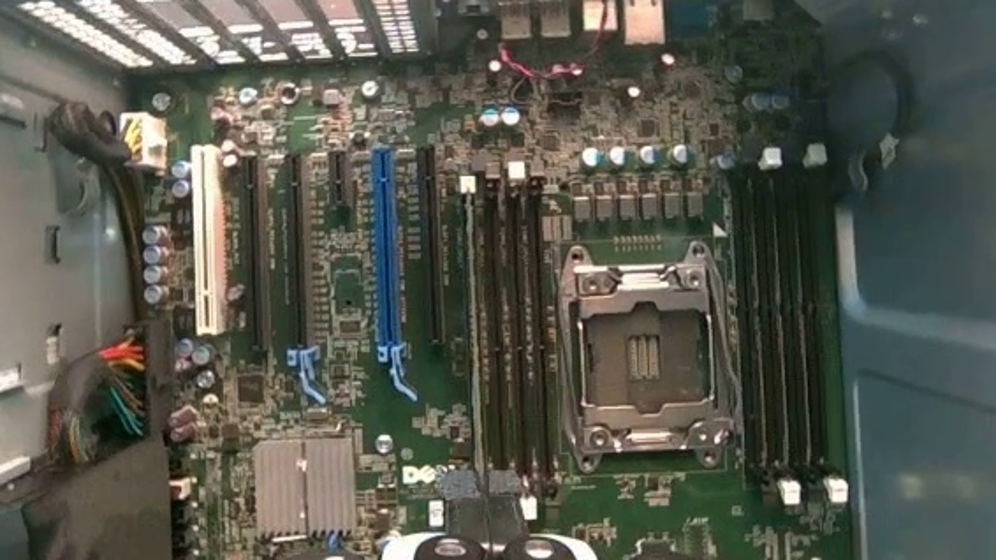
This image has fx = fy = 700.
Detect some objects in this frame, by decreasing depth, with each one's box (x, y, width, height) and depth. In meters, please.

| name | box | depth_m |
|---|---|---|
| black memory slot | [479, 180, 30, 288] | 0.323 |
| black memory slot | [797, 173, 37, 295] | 0.320 |
| black memory slot | [732, 174, 37, 300] | 0.319 |
| black memory slot | [285, 155, 26, 192] | 0.319 |
| black memory slot | [239, 155, 32, 204] | 0.319 |
| black memory slot | [526, 180, 28, 303] | 0.318 |
| black memory slot | [503, 185, 32, 289] | 0.318 |
| black memory slot | [417, 146, 28, 197] | 0.317 |
| black memory slot | [773, 169, 40, 303] | 0.317 |
| black memory slot | [750, 173, 38, 299] | 0.317 |
| white expansion slot | [190, 144, 37, 191] | 0.314 |
| blue expansion slot | [371, 148, 46, 254] | 0.310 |
| multicolored cable bundle | [48, 336, 98, 129] | 0.279 |

